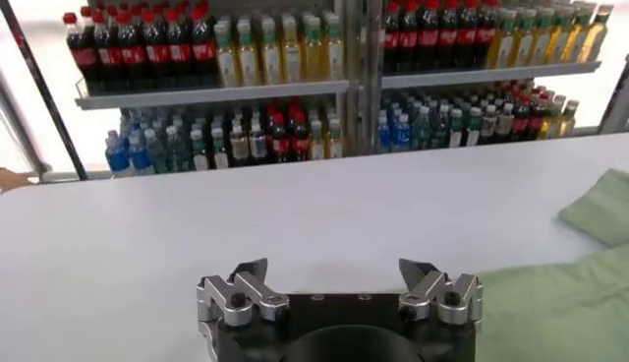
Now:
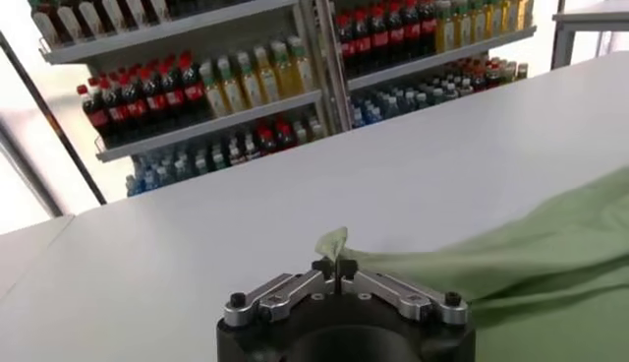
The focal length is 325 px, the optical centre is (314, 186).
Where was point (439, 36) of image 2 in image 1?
[494, 50]
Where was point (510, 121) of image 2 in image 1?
[625, 196]
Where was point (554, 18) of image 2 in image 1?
[627, 58]
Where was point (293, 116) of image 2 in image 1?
[310, 102]
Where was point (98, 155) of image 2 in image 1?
[78, 101]
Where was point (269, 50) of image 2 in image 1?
[300, 22]
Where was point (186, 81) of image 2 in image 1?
[196, 36]
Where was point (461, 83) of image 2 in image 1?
[502, 107]
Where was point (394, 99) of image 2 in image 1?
[426, 110]
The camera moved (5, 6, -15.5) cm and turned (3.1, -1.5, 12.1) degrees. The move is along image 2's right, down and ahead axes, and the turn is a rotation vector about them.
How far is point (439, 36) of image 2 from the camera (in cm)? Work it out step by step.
Match in image 1: (494, 50)
Lens distortion: small
Corrected for the turn = (494, 50) rotated by (-3.1, 1.5, -12.1) degrees = (470, 34)
Parallax in x = 470 − 439 = 31 px
Pixels from centre = 470 − 314 = 156 px
Depth = (focal length × move right − pixels from centre × move ahead) / parallax = (325 × 5 − 156 × (-15.5)) / 31 = (1625 − (-2418)) / 31 = 4043 / 31 = 130.4 cm
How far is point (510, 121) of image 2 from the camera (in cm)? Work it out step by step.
Match in image 1: (625, 196)
Lens distortion: small
Corrected for the turn = (625, 196) rotated by (-3.1, 1.5, -12.1) degrees = (638, 146)
Parallax in x = 638 − 510 = 128 px
Pixels from centre = 638 − 314 = 324 px
Depth = (focal length × move right − pixels from centre × move ahead) / parallax = (325 × 5 − 324 × (-15.5)) / 128 = (1625 − (-5022)) / 128 = 6647 / 128 = 51.9 cm
